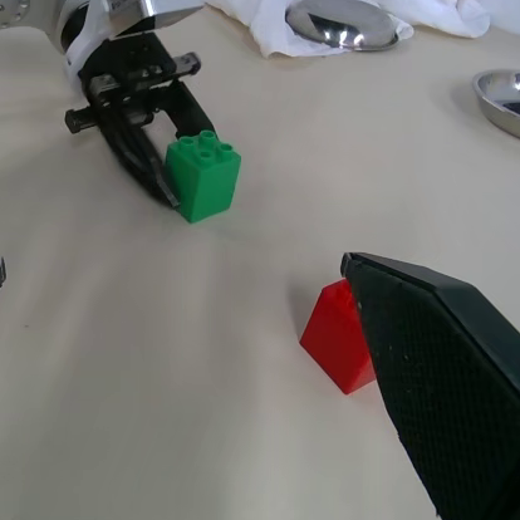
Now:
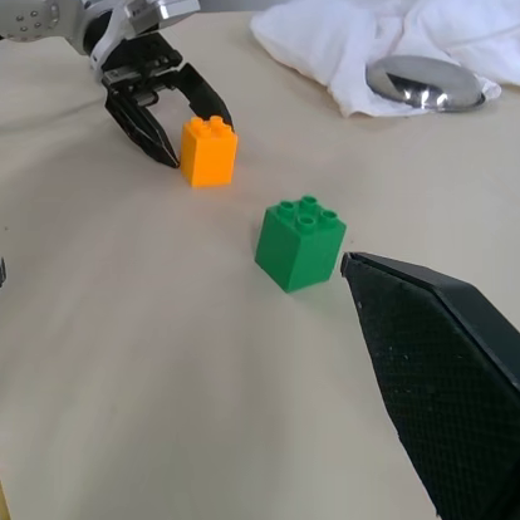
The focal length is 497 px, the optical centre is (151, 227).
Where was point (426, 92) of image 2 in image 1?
[344, 32]
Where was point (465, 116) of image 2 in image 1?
[378, 55]
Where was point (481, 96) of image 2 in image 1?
[395, 36]
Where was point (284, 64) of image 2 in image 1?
[211, 5]
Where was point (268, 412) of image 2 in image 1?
[171, 323]
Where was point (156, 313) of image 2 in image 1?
[73, 244]
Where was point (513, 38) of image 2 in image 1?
out of view
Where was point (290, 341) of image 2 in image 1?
[196, 262]
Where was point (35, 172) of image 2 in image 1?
out of view
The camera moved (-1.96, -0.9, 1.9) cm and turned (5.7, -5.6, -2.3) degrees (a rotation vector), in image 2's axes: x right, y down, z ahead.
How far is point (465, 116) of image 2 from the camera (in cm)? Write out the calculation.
In image 1: (378, 55)
Lens distortion: too large to triangulate
Depth ≈ 50.7 cm
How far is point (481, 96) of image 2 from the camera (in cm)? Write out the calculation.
In image 1: (395, 36)
Lens distortion: too large to triangulate
Depth ≈ 55.8 cm
